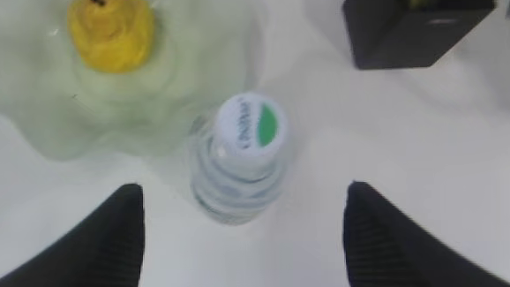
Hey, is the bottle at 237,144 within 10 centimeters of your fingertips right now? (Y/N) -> Y
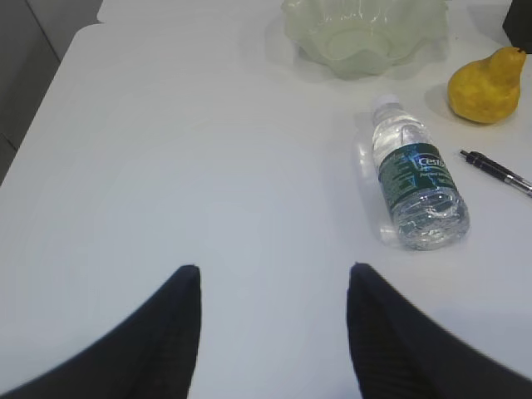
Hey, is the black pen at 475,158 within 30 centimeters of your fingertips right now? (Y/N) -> N
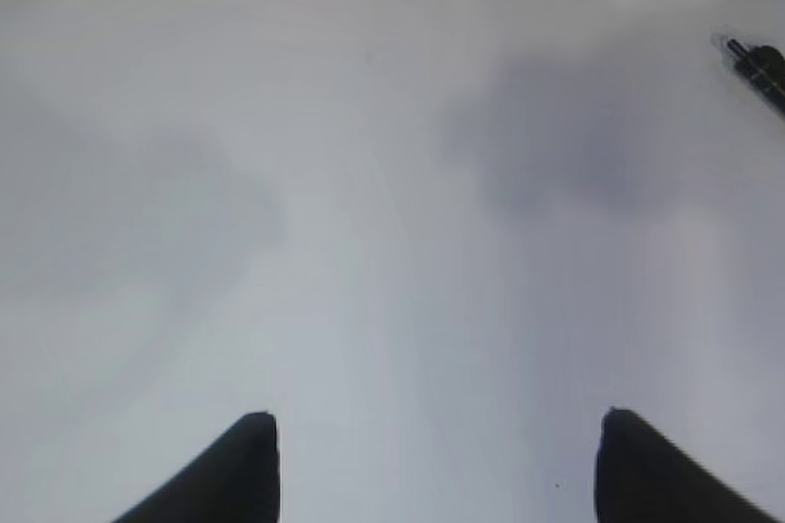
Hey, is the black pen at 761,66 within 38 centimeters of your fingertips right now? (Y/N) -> Y
